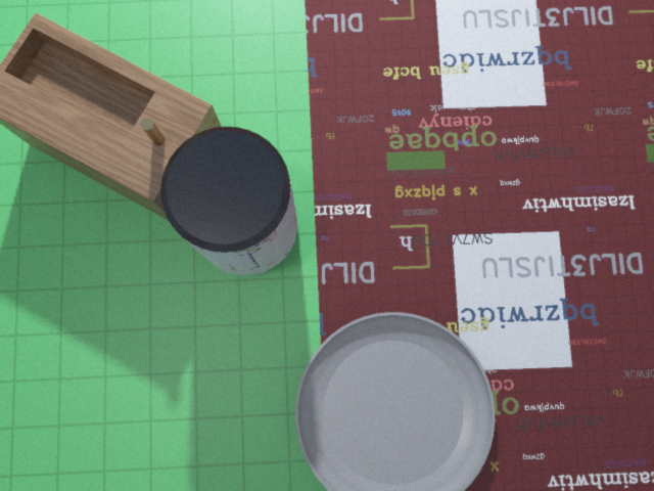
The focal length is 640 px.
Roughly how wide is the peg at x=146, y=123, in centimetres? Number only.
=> 0.8
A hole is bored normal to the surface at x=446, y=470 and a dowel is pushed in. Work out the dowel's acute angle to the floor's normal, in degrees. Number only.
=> 18
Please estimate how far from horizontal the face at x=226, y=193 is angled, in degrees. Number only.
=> 0
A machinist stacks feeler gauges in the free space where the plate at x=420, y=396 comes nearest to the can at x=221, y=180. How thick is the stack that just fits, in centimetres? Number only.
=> 6.3
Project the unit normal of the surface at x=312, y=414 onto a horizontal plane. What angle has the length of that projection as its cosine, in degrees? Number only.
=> 68
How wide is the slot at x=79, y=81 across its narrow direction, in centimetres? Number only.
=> 3.4
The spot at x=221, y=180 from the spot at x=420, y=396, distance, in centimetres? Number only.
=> 20.7
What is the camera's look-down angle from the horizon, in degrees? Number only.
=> 80
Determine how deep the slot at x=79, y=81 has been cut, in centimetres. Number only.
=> 1.8
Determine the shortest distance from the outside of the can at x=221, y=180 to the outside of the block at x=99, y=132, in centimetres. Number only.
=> 0.5
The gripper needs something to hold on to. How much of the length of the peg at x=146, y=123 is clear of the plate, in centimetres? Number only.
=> 2.8
